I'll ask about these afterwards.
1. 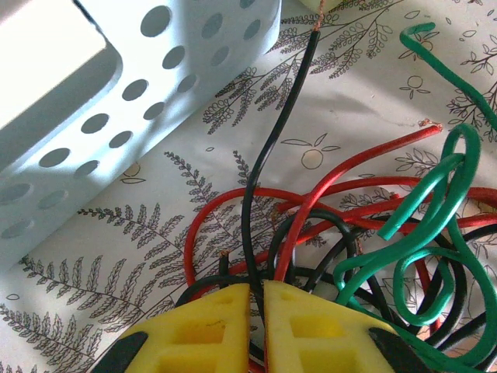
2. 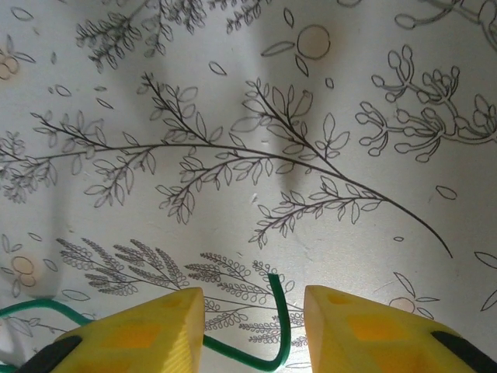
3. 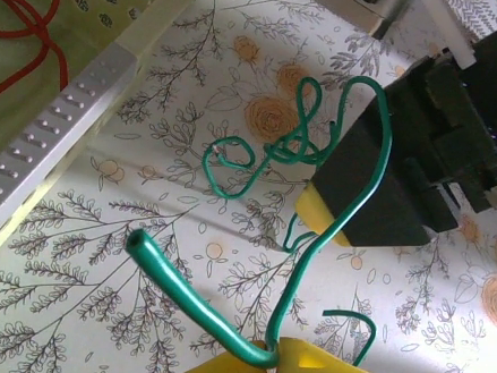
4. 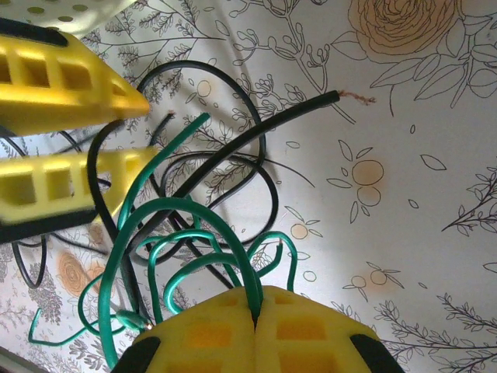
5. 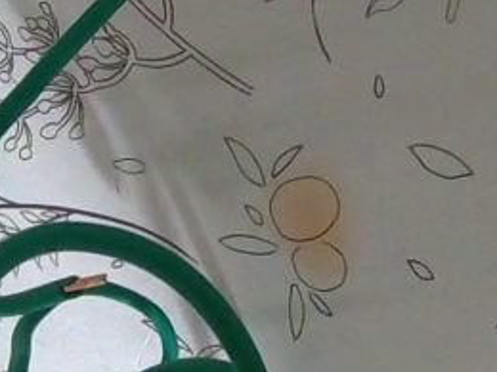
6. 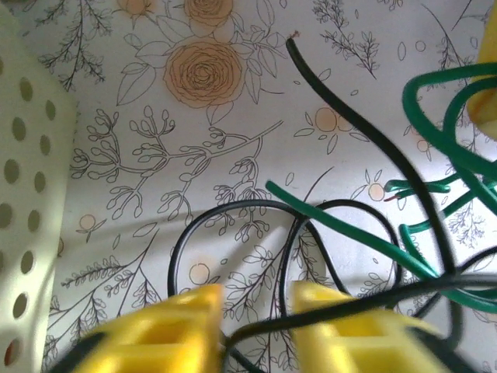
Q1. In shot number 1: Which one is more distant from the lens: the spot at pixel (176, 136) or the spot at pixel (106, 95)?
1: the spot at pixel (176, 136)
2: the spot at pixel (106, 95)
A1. 1: the spot at pixel (176, 136)

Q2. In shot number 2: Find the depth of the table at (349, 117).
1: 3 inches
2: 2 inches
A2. 1: 3 inches

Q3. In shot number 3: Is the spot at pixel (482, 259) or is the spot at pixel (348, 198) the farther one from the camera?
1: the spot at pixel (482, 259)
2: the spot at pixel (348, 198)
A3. 1: the spot at pixel (482, 259)

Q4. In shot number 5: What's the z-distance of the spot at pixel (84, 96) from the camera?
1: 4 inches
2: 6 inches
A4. 2: 6 inches

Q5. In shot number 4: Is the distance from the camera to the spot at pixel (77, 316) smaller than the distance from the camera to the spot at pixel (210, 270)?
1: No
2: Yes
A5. 1: No

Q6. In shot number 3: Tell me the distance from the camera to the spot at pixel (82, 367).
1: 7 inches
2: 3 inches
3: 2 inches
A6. 1: 7 inches

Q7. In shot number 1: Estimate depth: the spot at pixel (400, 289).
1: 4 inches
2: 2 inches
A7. 1: 4 inches

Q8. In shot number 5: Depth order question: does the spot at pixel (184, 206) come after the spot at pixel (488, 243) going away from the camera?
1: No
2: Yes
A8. 2: Yes

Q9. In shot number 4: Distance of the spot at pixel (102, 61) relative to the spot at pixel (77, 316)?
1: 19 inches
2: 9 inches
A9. 2: 9 inches

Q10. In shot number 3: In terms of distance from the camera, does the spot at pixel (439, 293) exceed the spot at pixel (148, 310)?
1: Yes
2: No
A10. 1: Yes

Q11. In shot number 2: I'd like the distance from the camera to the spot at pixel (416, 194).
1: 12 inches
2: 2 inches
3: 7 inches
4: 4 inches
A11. 4: 4 inches

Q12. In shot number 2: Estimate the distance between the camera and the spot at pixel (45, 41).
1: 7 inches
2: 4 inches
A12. 2: 4 inches

